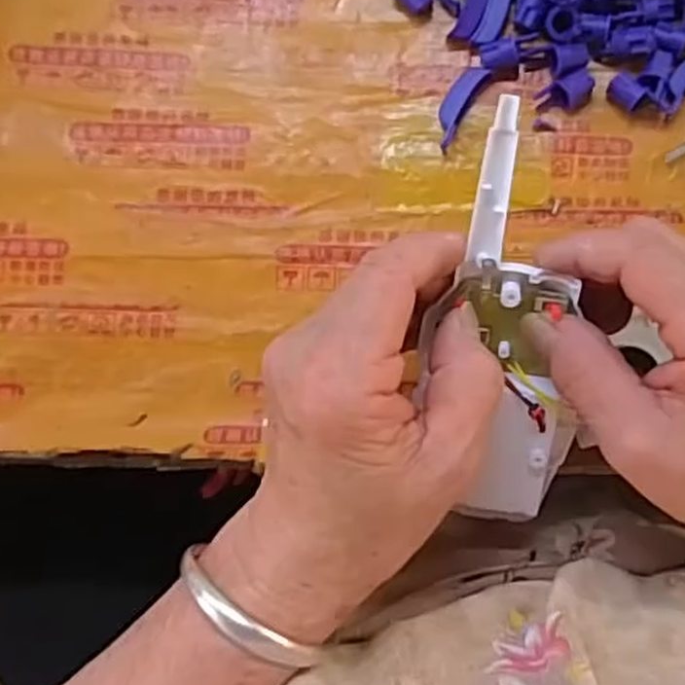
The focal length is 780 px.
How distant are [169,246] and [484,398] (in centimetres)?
17.5

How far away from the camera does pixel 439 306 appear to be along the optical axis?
0.916 feet

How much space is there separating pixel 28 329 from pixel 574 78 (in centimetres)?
26.2

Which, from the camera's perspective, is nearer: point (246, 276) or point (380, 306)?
point (380, 306)

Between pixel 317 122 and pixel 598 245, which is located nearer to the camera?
pixel 598 245

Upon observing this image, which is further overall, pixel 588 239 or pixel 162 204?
pixel 162 204

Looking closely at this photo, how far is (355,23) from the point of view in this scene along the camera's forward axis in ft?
1.166

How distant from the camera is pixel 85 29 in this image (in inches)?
14.80

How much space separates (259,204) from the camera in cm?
35.8

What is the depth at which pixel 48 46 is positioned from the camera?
37.8cm

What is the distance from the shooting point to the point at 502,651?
0.277m

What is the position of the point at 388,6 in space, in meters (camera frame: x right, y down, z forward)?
(0.022, -0.156, 0.354)

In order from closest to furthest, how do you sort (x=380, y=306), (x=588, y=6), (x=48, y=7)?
(x=380, y=306)
(x=588, y=6)
(x=48, y=7)

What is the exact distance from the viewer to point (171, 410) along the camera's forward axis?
357 millimetres

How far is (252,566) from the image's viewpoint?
0.885 ft

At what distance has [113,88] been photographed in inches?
14.71

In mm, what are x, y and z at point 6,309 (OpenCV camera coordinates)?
(-142, -16, 374)

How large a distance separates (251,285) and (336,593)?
0.480 feet

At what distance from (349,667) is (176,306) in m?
0.167

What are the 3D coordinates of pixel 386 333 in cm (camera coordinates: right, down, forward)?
(1.4, -0.3, 23.9)

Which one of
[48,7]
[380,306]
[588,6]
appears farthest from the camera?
[48,7]

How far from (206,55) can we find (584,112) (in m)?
0.174

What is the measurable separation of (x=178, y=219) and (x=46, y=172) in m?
0.064
